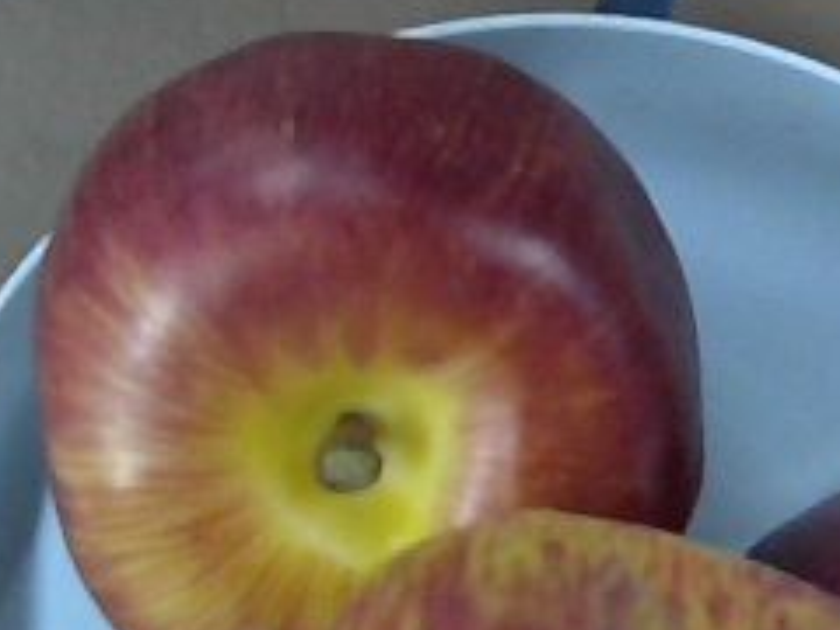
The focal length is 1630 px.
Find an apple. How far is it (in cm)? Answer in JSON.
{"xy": [369, 299], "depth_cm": 15.7}
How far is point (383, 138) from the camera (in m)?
0.162
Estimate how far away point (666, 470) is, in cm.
16.6
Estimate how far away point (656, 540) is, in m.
0.138
